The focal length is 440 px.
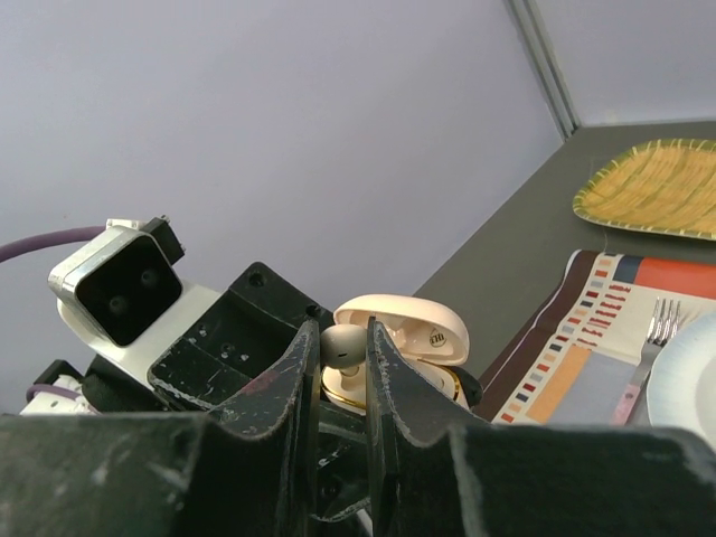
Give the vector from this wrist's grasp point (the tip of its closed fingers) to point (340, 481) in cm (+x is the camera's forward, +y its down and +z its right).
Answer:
(2.9, 6.5, -0.3)

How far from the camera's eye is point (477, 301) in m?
0.631

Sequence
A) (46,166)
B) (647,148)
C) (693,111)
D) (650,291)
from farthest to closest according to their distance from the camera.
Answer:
(693,111) > (647,148) > (46,166) > (650,291)

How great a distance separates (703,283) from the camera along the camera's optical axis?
1.431 ft

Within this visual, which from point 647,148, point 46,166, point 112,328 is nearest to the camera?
point 112,328

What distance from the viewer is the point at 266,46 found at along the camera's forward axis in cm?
59.8

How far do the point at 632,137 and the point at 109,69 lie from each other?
766 millimetres

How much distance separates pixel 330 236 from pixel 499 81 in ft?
1.351

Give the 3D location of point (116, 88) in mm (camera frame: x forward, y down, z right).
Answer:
(536, -226, -297)

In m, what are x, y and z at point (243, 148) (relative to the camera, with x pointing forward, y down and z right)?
(0.615, -0.174, -0.161)

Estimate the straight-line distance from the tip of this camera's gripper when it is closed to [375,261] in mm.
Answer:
597

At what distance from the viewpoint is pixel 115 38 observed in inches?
20.61

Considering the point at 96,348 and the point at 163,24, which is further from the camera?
the point at 163,24

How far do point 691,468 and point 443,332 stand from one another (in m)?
0.111

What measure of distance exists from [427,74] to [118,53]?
0.447 meters

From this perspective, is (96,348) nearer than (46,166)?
Yes

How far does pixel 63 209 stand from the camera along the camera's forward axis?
542 millimetres

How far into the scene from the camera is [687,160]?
0.559 meters

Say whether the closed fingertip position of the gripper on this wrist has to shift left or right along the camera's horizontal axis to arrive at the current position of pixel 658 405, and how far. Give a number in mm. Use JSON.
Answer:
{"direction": "right", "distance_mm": 248}

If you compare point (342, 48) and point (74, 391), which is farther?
point (342, 48)

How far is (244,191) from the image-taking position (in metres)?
0.630

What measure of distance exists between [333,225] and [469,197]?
267 millimetres

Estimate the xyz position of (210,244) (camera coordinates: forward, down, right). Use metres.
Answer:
(0.627, -0.040, -0.210)

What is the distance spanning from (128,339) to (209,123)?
46.4 centimetres

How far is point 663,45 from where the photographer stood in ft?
2.044

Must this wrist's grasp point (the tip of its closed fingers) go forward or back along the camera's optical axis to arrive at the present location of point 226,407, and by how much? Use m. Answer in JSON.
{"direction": "back", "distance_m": 0.070}

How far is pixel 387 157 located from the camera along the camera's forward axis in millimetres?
712
